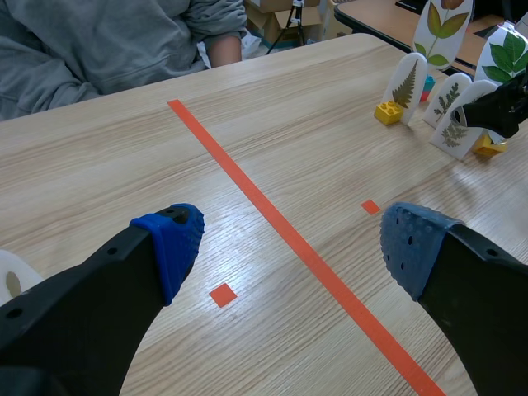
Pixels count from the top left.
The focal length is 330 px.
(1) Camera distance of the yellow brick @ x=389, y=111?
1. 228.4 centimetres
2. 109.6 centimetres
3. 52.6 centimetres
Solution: 3
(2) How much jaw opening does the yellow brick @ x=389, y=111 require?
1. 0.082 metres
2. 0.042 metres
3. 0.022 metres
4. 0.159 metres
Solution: 2
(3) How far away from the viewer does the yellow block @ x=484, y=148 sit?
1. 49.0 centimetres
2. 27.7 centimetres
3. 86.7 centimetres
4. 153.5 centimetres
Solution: 1
